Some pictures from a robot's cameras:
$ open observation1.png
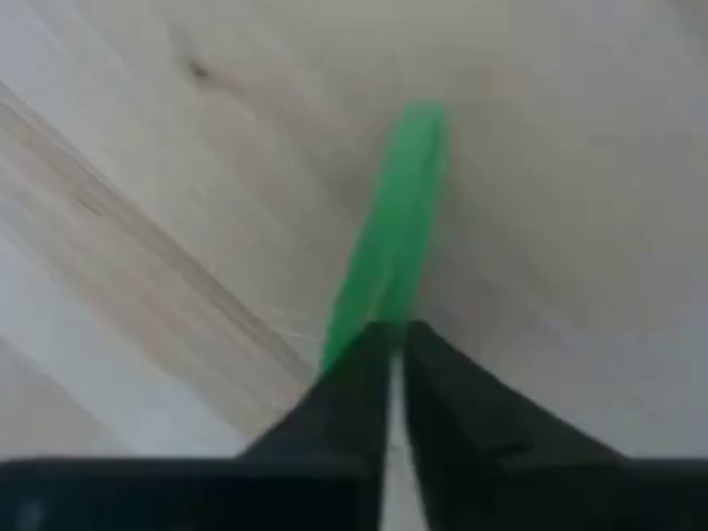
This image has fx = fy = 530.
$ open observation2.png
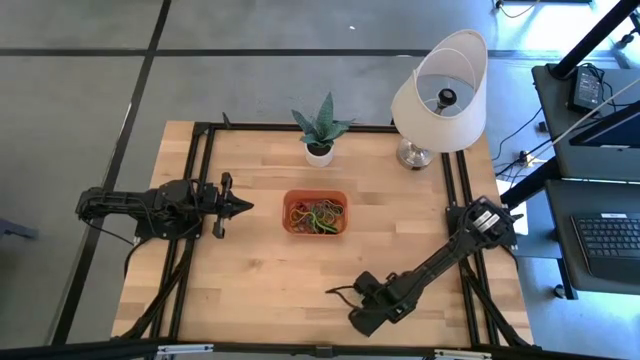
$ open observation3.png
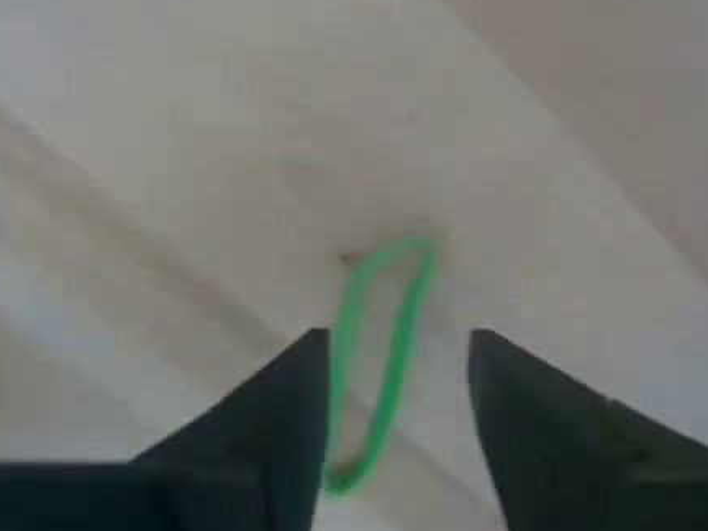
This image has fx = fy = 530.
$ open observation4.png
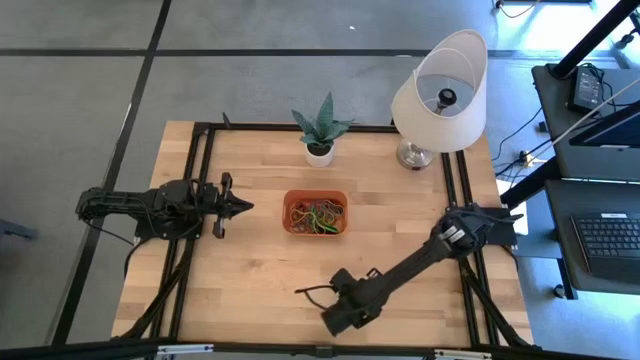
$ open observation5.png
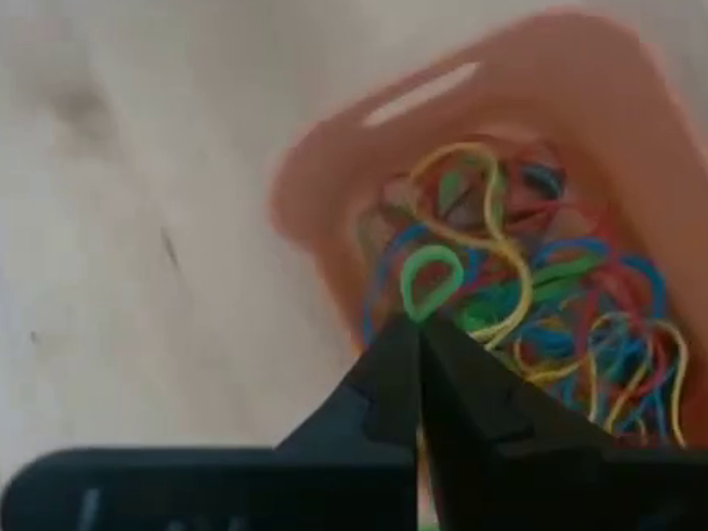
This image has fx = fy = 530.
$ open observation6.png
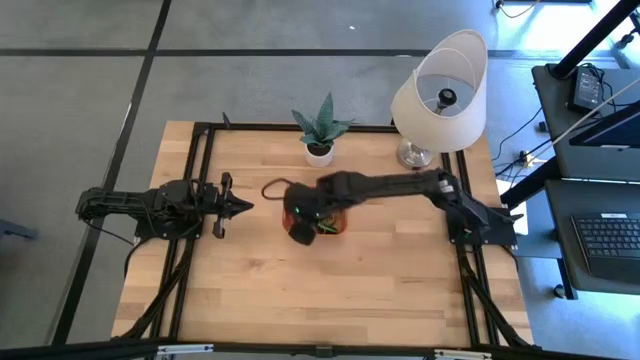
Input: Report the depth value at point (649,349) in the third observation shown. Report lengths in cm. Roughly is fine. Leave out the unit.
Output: 17
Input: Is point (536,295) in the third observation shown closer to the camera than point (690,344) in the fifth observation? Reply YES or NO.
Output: YES
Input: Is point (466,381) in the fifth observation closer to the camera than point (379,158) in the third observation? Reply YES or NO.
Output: YES
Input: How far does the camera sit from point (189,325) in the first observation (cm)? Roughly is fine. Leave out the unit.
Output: 11
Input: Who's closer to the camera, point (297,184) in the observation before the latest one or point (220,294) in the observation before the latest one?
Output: point (297,184) in the observation before the latest one
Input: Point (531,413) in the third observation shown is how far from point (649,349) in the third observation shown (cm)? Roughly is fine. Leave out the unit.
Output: 11
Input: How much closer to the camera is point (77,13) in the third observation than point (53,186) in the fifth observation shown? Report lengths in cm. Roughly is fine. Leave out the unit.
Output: 15
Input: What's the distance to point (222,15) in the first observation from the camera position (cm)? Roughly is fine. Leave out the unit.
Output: 9
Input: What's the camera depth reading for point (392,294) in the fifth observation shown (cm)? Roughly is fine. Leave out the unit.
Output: 25
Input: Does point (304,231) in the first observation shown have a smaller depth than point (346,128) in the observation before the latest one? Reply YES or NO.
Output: YES
